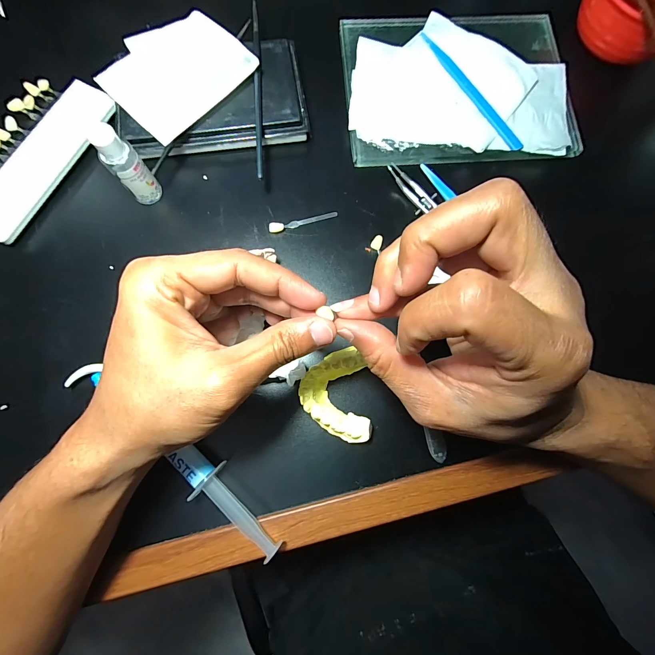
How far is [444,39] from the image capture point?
27.3 centimetres

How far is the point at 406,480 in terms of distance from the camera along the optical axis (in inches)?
8.71

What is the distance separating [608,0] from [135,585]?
0.568m

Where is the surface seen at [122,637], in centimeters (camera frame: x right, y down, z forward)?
(-57.3, 86.7, 87.9)

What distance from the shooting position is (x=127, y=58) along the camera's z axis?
0.848 feet

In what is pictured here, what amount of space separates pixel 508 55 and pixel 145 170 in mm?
317

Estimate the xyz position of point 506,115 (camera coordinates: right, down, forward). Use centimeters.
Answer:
(15.4, -18.2, 27.0)

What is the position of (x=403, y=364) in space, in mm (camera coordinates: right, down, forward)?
(36, 18, 151)

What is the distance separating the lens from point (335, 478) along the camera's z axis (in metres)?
0.223

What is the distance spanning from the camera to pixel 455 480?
221mm

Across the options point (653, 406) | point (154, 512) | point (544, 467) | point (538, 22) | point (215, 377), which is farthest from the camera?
point (538, 22)

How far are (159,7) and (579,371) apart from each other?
0.527 metres

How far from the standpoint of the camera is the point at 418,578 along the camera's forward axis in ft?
1.015

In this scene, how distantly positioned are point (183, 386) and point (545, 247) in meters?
0.152

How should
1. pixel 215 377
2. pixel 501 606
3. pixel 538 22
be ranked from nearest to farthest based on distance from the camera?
pixel 215 377, pixel 538 22, pixel 501 606

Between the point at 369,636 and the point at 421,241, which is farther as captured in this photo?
the point at 369,636

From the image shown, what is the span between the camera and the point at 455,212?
0.113 m

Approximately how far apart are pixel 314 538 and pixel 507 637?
1.127ft

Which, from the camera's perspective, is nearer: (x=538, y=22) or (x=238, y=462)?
(x=238, y=462)

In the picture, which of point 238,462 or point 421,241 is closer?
point 421,241

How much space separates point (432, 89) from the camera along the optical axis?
0.272 m

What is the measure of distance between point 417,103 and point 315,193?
117 mm

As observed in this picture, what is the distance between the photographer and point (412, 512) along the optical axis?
21.6 cm
